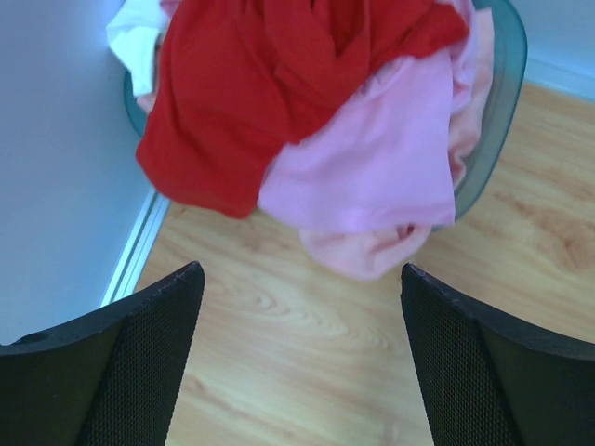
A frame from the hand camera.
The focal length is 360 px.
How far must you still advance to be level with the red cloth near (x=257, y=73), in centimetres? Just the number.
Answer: 17.0
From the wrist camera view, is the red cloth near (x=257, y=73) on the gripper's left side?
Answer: Yep.
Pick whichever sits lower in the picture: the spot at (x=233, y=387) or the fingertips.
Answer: The spot at (x=233, y=387).
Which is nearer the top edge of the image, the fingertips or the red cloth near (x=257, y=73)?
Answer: The red cloth near (x=257, y=73).
